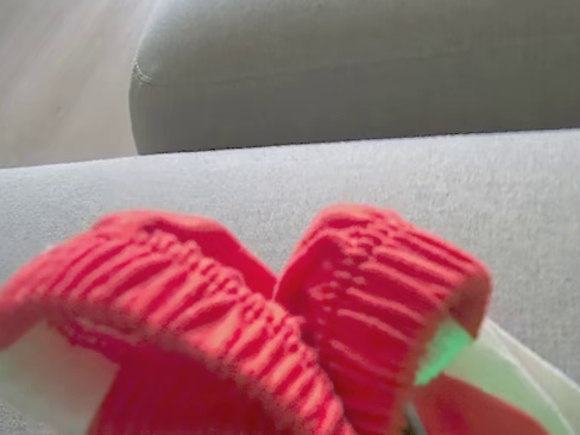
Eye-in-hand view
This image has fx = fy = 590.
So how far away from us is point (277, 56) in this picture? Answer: 46.5 centimetres
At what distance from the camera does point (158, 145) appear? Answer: 53.5 centimetres
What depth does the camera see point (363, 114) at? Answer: 44.7 centimetres
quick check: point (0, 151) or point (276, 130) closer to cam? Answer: point (276, 130)
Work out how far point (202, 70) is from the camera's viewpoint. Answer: 49.4 centimetres
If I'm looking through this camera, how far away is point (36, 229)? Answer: 36.5 centimetres
